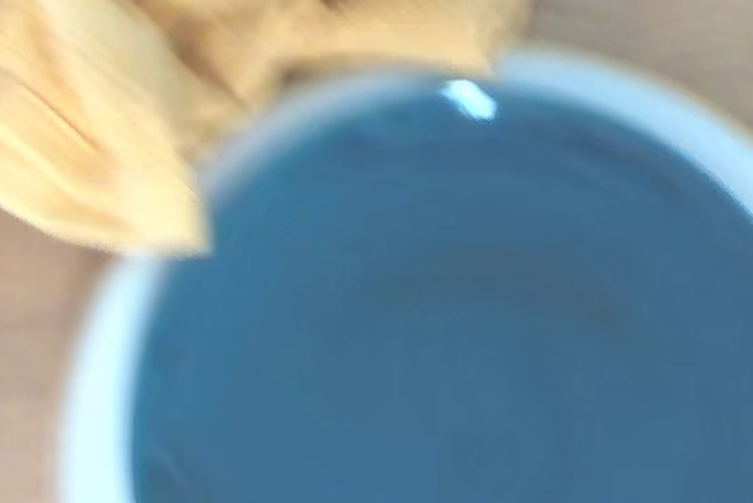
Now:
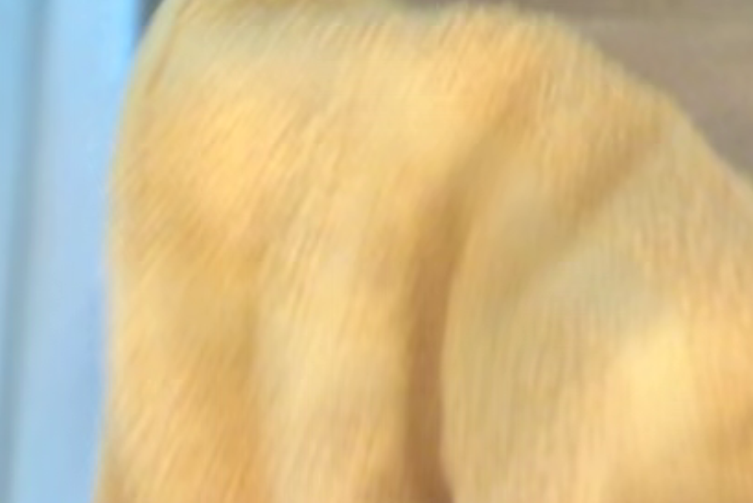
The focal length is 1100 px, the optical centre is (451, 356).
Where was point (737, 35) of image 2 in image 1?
out of view
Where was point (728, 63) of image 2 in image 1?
out of view
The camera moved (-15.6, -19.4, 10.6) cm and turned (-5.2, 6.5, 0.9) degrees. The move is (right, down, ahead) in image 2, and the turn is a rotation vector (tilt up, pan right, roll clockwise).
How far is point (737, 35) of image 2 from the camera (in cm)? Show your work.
In image 1: out of view, so can't triangulate
Estimated depth ≈ 26.0 cm
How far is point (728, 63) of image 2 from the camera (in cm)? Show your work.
In image 1: out of view, so can't triangulate
Estimated depth ≈ 25.9 cm
